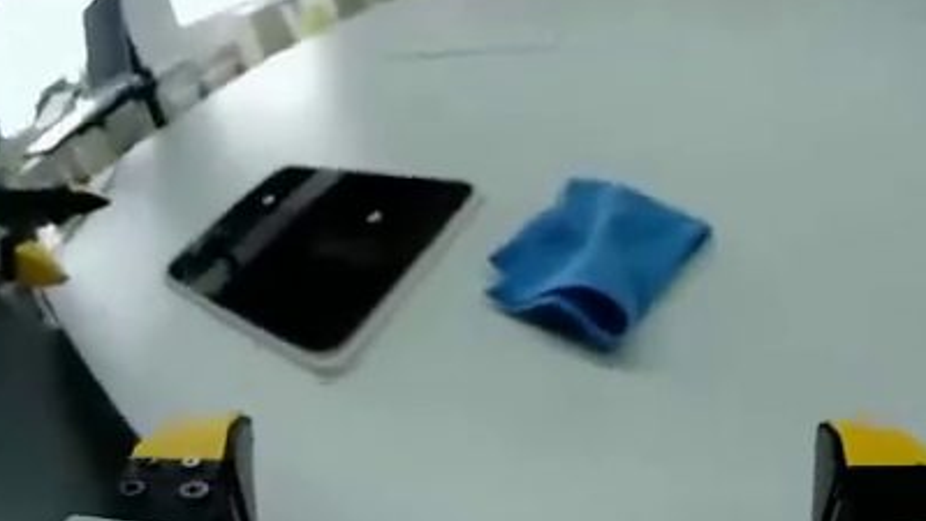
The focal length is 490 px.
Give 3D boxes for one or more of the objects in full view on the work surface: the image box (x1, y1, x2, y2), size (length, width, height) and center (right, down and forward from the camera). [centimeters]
blue cloth: [488, 178, 711, 352], [9.6, 8.8, 3.1], [6.4, -0.4, 23.6] cm

